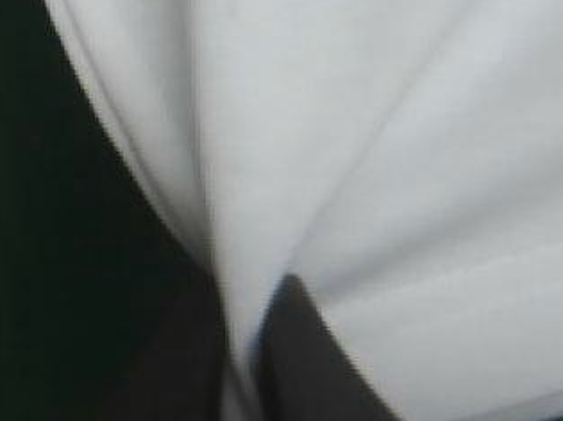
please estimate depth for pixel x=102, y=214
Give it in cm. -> Depth: 20.2cm.
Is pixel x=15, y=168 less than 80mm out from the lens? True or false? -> false
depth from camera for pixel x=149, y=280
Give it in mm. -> Roughly 204mm from the viewpoint.
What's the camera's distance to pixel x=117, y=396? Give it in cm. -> Depth: 8.7cm.
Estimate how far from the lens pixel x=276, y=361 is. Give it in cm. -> It's about 9.5cm away.
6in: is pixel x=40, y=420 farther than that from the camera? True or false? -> true
